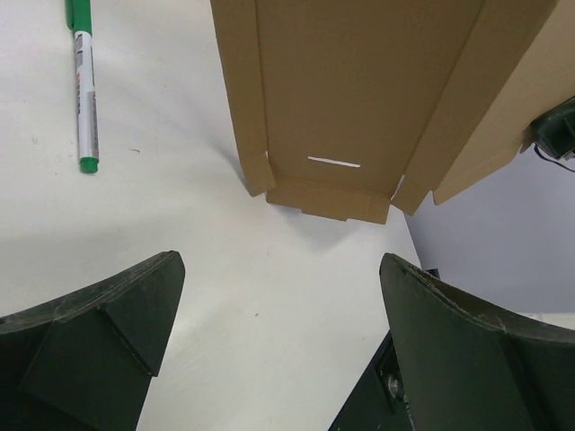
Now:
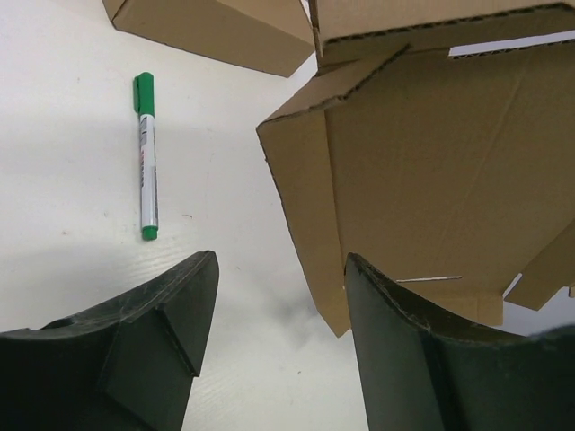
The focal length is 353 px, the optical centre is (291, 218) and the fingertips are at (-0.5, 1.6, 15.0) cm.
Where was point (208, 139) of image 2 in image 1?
[159, 69]
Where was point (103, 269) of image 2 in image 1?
[33, 202]
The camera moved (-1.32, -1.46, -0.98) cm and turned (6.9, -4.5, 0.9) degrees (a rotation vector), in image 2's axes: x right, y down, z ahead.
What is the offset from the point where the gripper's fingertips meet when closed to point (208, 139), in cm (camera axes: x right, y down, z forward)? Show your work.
In image 1: (159, 69)
Lens distortion: small, but the point shifts too little to triangulate reliably
Depth ≈ 33.1 cm
Right of the camera = (x - centre x) × depth / focal length = (208 - 291) × 33.1 / 353 = -7.8 cm
Down from the camera = (y - centre y) × depth / focal length = (139 - 218) × 33.1 / 353 = -7.4 cm
Offset = (right, down, depth) - fingertips = (-7.8, -7.4, 33.1) - (-0.5, 1.6, 15.0) = (-7.3, -9.0, 18.1) cm
Between the fingers? no
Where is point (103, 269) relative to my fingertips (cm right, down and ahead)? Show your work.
In image 1: (33, 202)
Lens distortion: small
Corrected for the turn = (33, 202) rotated by (-6.9, 4.5, -0.9) degrees = (73, 248)
Disparity in x = 73 - 103 = -30 px
Pixels from centre = 73 - 291 = -218 px
Depth = (focal length × move right - pixels from centre × move ahead) / disparity = (353 × (-1.32) - (-218) × (-0.98)) / (-30) = (-465.96 - 213.64) / (-30) = -679.6 / (-30) = 22.7 cm
Right of the camera = (x - centre x) × depth / focal length = (103 - 291) × 22.7 / 353 = -12.1 cm
Down from the camera = (y - centre y) × depth / focal length = (269 - 218) × 22.7 / 353 = 3.3 cm
Offset = (right, down, depth) - fingertips = (-12.1, 3.3, 22.7) - (-0.5, 1.6, 15.0) = (-11.6, 1.7, 7.7) cm
Between the fingers? no
